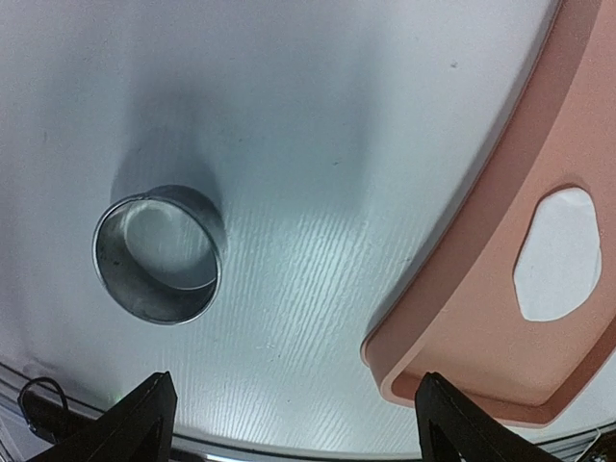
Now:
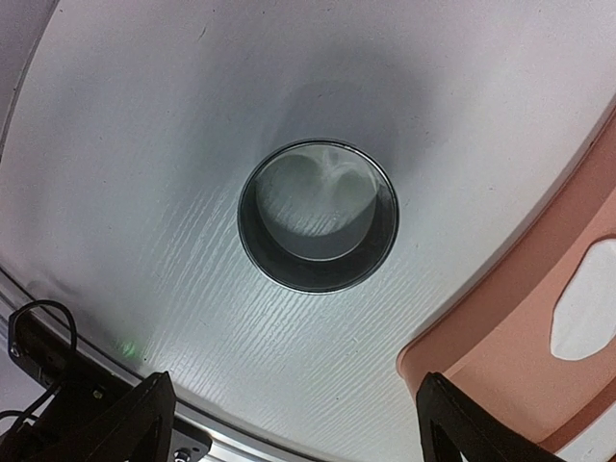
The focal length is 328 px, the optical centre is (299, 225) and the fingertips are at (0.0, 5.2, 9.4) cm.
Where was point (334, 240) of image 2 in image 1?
[201, 267]
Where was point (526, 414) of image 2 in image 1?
[516, 382]
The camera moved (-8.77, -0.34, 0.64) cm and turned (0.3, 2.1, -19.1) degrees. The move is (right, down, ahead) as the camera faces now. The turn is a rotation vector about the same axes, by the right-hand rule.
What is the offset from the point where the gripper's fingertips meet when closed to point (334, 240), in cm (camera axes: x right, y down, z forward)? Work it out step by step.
Match in image 1: (201, 267)
Lens distortion: small
With the camera's turn undone = (201, 267) rotated by (-0.3, -2.1, 19.1) degrees = (179, 232)
Parallax in x = 179 − 334 = -155 px
Pixels from centre = 179 − 299 = -120 px
Depth = (focal length × move right − pixels from centre × move ahead) ÷ parallax = (328 × (-8.77) − (-120) × 0.64) ÷ (-155) = (-2876.56 − (-76.8)) ÷ (-155) = -2799.76 ÷ (-155) = 18.1 cm
Right of the camera = (x − centre x) × depth ÷ focal length = (334 − 299) × 18.1 ÷ 328 = 1.9 cm
Down from the camera = (y − centre y) × depth ÷ focal length = (240 − 225) × 18.1 ÷ 328 = 0.8 cm
Offset = (right, down, depth) − fingertips = (1.9, 0.8, 18.1) − (0.0, 5.2, 9.4) = (1.9, -4.4, 8.7) cm
Would closing now pinch that exact spot? no
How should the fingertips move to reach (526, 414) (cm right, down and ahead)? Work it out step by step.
Match in image 1: (516, 382)
Lens distortion: too large to triangulate
Depth by eye ≈ 20.4 cm
Right of the camera ≈ 19.7 cm
Down from the camera ≈ 16.4 cm
Offset = (right, down, depth) − fingertips = (19.7, 16.4, 20.4) − (0.0, 5.2, 9.4) = (19.7, 11.2, 11.0) cm
Would closing now pinch that exact spot? no
